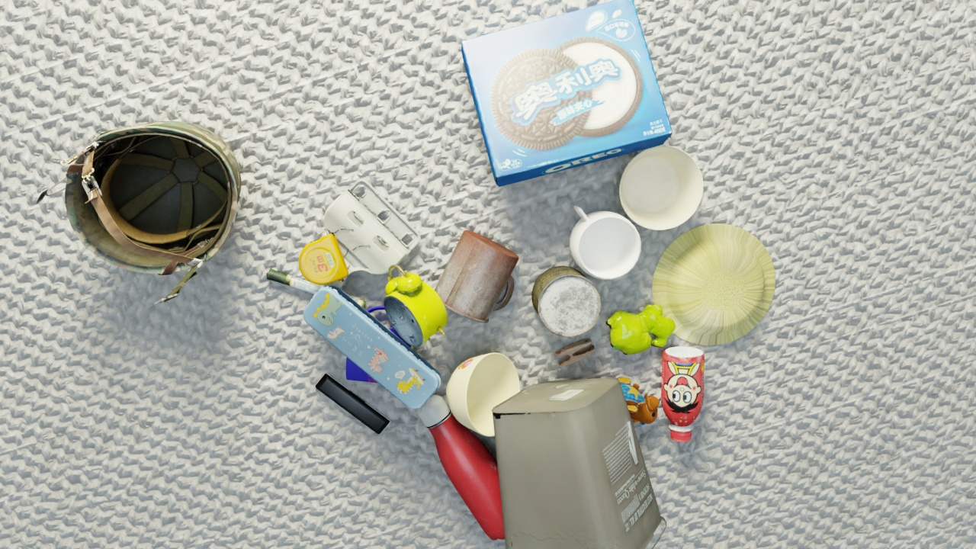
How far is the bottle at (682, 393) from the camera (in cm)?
104.1
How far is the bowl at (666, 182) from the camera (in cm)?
98.0
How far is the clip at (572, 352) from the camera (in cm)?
104.4
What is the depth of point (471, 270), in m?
0.94
